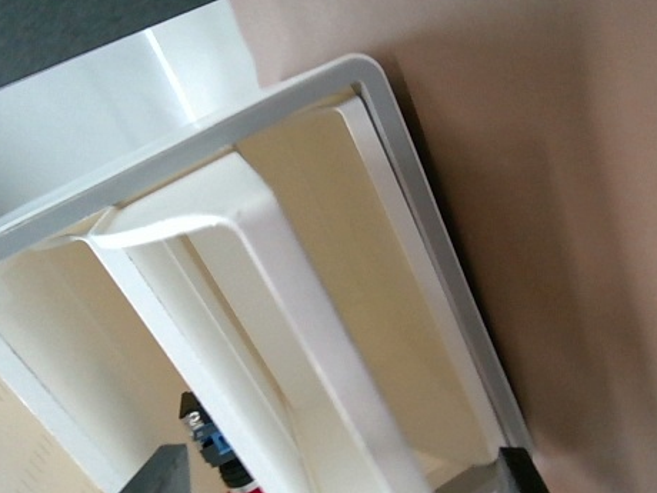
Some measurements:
Operator: What's the distance to pixel (217, 125) from the camera position?
Robot: Pixel (217, 125) appears at a camera distance of 0.259 metres.
Operator: I want to know how far pixel (497, 303) is from the camera.
Robot: From the lens, pixel (497, 303) is about 0.290 metres away.
Operator: What's the as-the-crow-flies distance from pixel (217, 125) to pixel (470, 350)?
Robot: From pixel (217, 125) to pixel (470, 350) it is 0.189 metres.
Operator: Estimate the distance between the camera and pixel (470, 350).
Robot: The range from the camera to pixel (470, 350) is 0.322 metres.
Operator: I need to know which is nearer the camera, pixel (187, 335) or pixel (253, 165).
Robot: Of pixel (253, 165) and pixel (187, 335), the one nearer the lens is pixel (187, 335).
Operator: How far do you reckon pixel (497, 303) is from pixel (187, 335)?
Robot: Taking depth into account, pixel (497, 303) and pixel (187, 335) are 0.163 metres apart.
Operator: Quick one: depth of pixel (457, 335)?
Robot: The z-distance from the camera to pixel (457, 335) is 0.319 metres.
Operator: Give the depth of pixel (377, 47) relative to the camera.
Robot: The distance from the camera to pixel (377, 47) is 0.283 metres.
